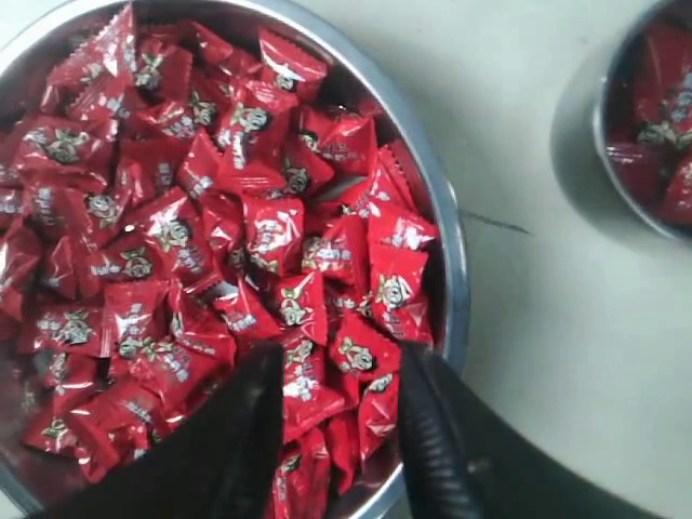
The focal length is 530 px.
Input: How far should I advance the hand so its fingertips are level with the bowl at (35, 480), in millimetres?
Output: ~78 mm
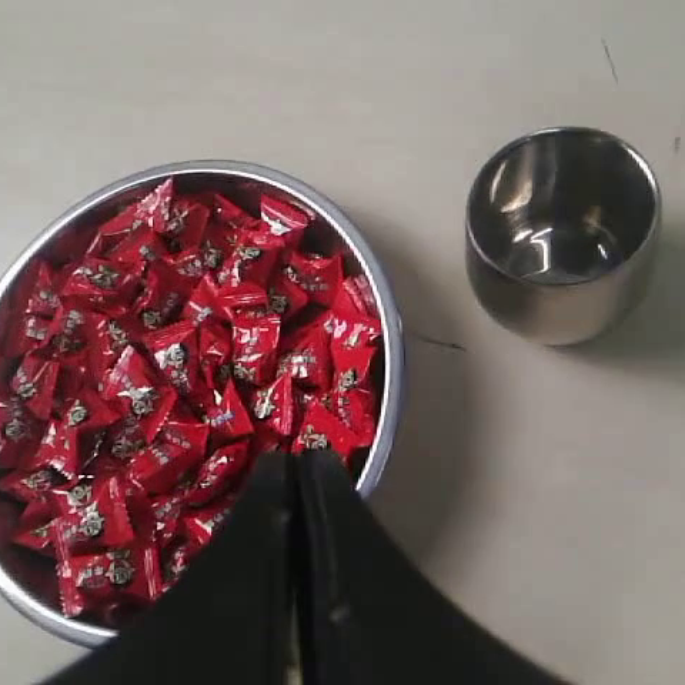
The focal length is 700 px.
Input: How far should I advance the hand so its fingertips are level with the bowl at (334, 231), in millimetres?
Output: ~224 mm
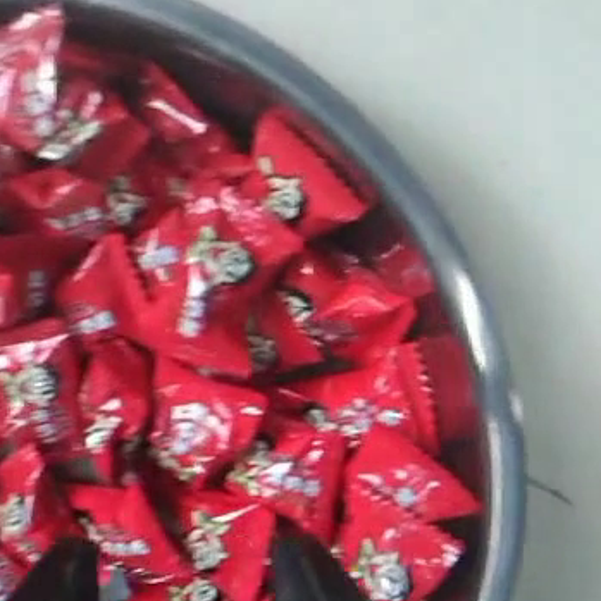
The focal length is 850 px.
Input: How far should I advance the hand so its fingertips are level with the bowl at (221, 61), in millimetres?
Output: ~91 mm
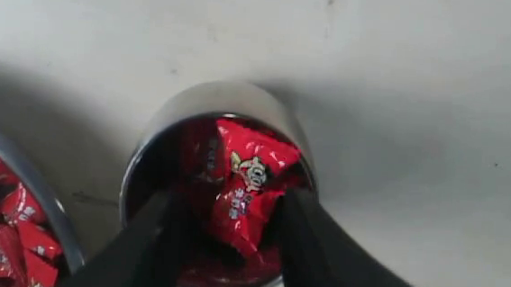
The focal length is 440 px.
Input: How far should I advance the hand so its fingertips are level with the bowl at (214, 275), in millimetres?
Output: ~28 mm
